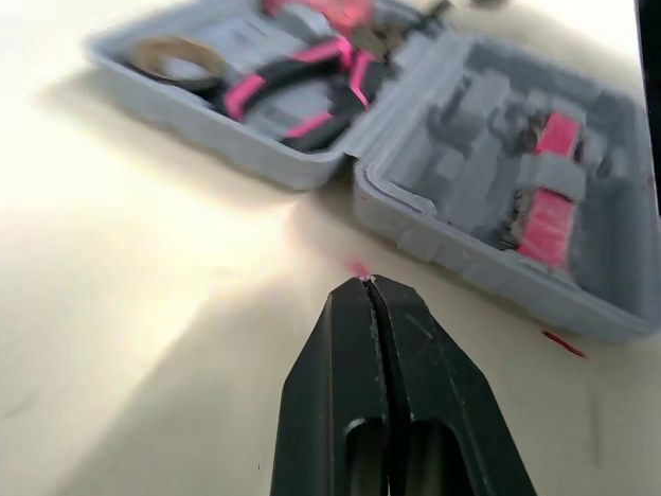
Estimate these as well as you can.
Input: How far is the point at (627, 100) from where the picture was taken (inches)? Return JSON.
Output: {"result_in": 9.8}
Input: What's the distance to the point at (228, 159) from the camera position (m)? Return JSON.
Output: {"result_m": 0.170}
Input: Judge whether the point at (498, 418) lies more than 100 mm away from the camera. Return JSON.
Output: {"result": false}
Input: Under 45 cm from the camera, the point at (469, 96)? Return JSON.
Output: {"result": true}
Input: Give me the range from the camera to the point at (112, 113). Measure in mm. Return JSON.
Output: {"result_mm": 174}
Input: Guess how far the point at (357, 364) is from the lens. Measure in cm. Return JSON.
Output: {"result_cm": 6.4}
